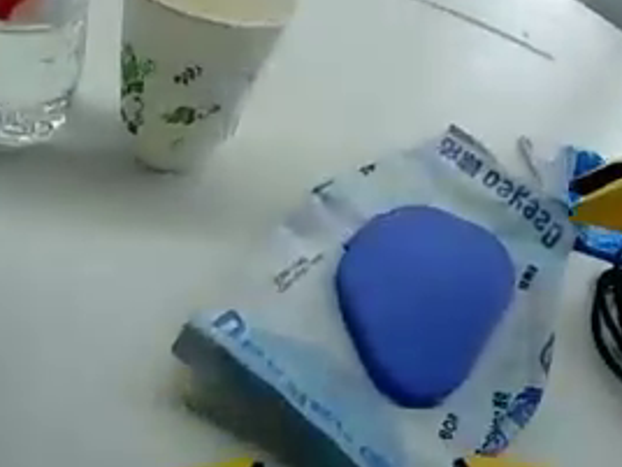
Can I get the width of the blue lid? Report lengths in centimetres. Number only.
6.9
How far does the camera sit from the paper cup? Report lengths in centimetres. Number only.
15.1
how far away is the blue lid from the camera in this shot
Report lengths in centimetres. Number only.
20.5
